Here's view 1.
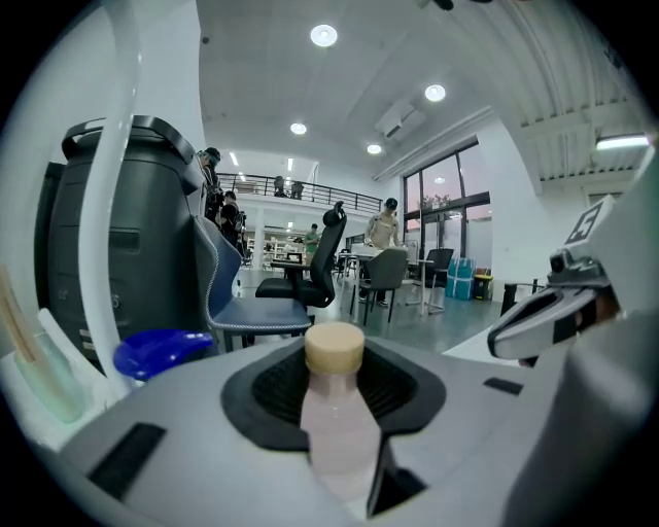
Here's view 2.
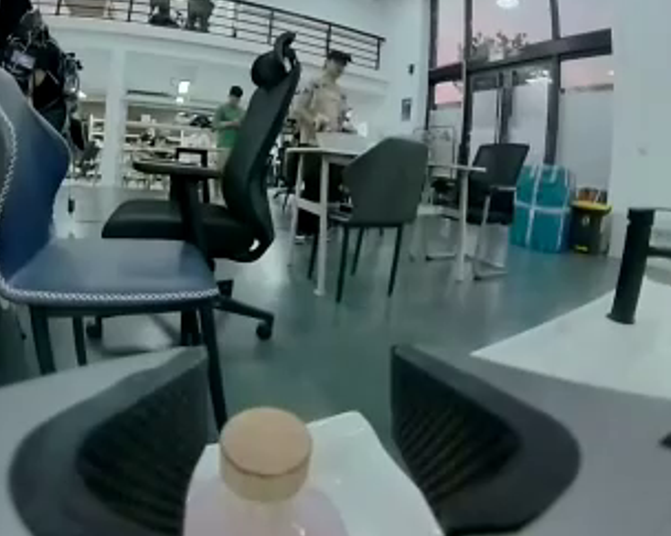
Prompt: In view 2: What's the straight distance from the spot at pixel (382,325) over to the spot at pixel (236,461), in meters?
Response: In the real scene, the spot at pixel (382,325) and the spot at pixel (236,461) are separated by 1.38 meters, point to point.

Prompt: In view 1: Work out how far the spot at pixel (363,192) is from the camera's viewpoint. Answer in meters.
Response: Looking through the camera, the spot at pixel (363,192) is about 6.01 meters away.

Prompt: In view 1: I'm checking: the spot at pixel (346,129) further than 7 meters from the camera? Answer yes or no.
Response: no

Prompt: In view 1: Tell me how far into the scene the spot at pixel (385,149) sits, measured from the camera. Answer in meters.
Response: The distance between the lens and the spot at pixel (385,149) is 4.78 meters.

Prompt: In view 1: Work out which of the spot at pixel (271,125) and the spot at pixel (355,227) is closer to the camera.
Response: Weighing the spot at pixel (271,125) against the spot at pixel (355,227) for camera distance, the nearer is the spot at pixel (271,125).

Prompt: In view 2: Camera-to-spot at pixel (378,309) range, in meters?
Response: From the lens, the spot at pixel (378,309) is about 1.60 meters away.

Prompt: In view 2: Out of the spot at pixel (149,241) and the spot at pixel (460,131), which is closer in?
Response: Measured from the camera, the closer of the spot at pixel (149,241) and the spot at pixel (460,131) is the spot at pixel (149,241).

